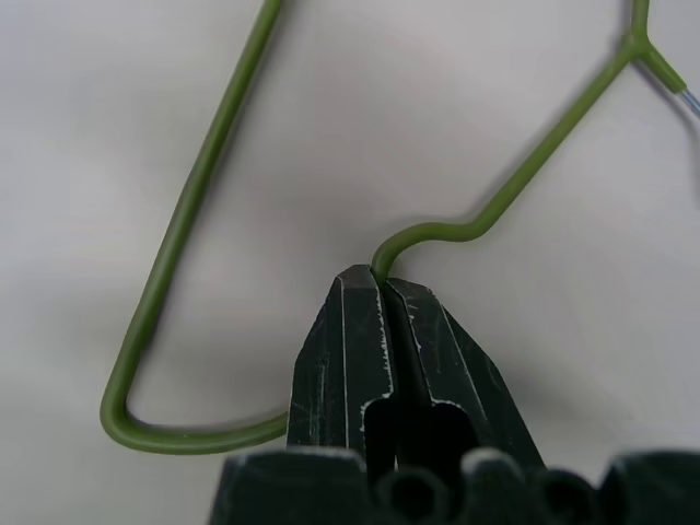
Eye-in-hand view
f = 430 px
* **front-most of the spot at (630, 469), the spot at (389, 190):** The spot at (630, 469)
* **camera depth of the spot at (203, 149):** 3.7 inches
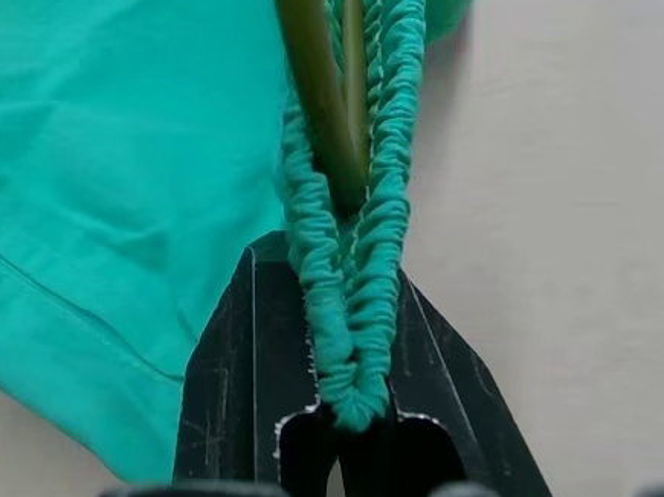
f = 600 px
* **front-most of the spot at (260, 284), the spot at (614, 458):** The spot at (260, 284)
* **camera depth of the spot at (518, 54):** 7.1 inches
